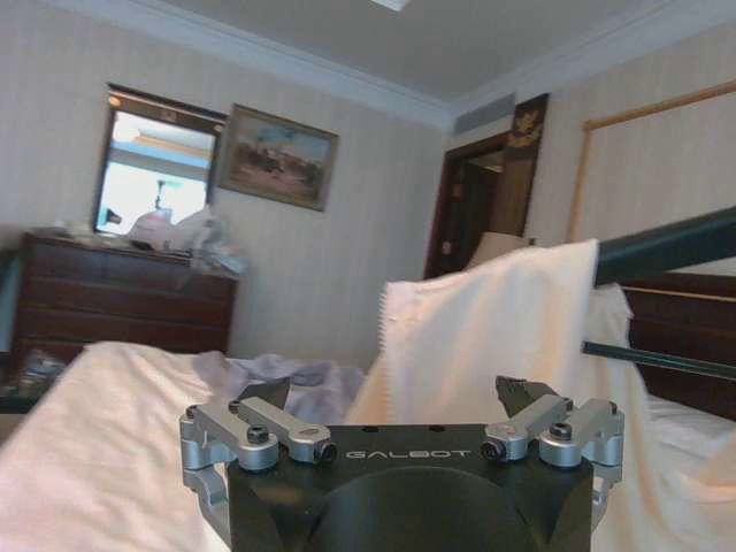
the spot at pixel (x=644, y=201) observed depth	2.10 m.
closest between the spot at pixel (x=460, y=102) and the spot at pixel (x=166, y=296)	The spot at pixel (x=166, y=296).
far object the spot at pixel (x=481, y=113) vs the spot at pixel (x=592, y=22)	The spot at pixel (x=481, y=113).
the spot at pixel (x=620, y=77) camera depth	2.34 m.
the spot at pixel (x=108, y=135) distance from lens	2.88 m.
